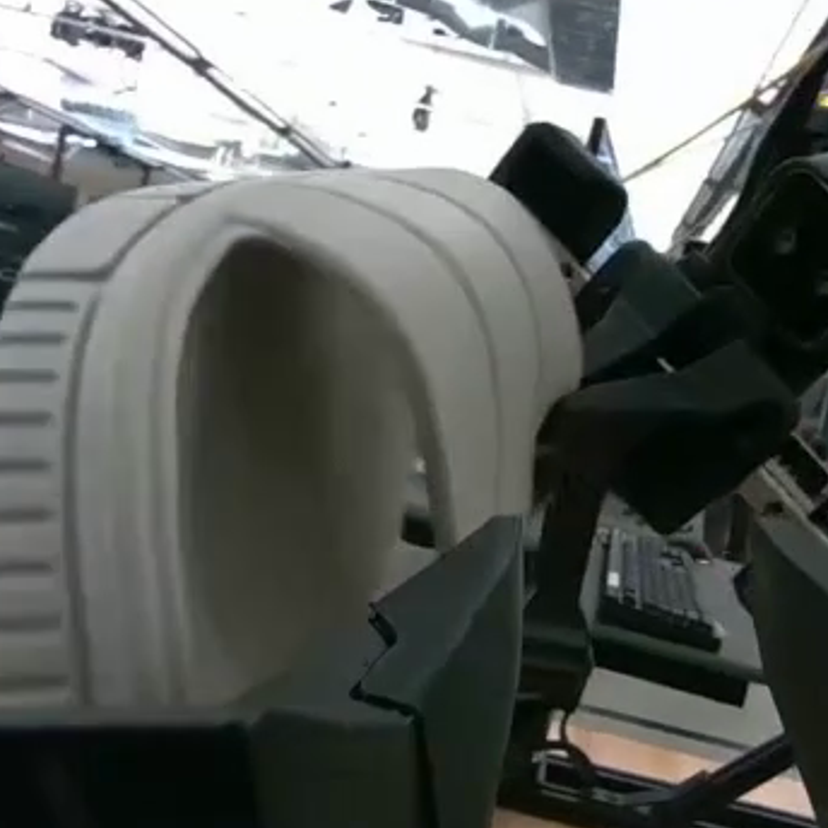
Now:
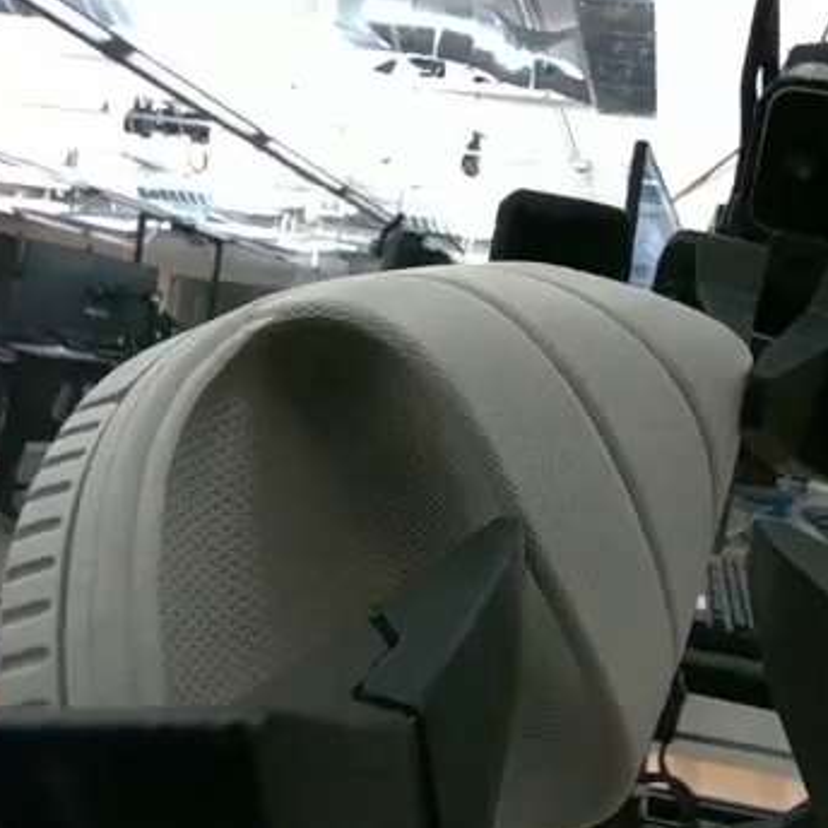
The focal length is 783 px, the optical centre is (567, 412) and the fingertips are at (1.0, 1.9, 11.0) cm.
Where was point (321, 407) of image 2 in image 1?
[279, 346]
